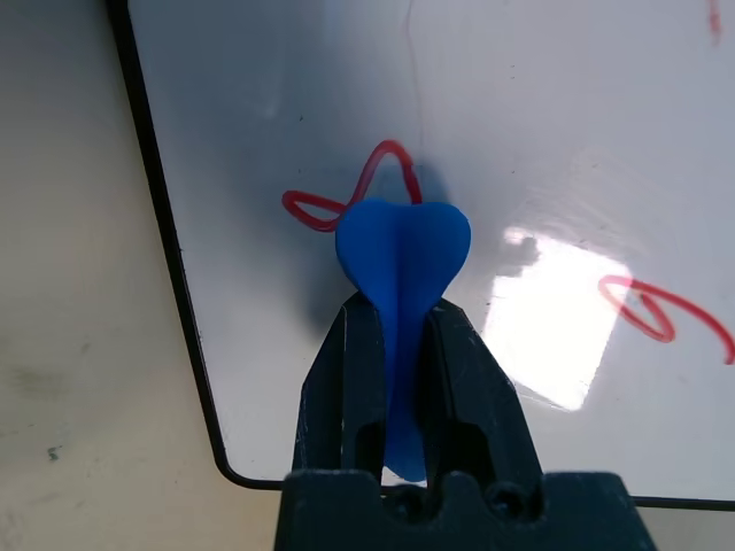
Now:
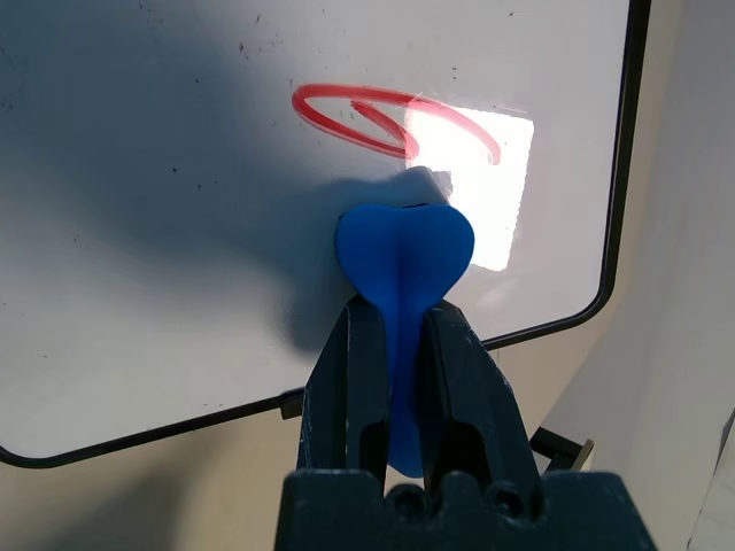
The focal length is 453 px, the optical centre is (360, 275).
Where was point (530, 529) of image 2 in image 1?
on the gripper
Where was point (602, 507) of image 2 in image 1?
on the gripper
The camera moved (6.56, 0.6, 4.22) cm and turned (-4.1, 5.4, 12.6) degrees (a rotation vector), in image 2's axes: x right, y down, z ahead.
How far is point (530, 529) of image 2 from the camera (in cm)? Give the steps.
Same point in image 1: it moves with the camera, so can't triangulate
Estimated depth: about 5.8 cm
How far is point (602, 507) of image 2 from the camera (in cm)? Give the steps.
Same point in image 1: it moves with the camera, so can't triangulate
Estimated depth: about 6.0 cm
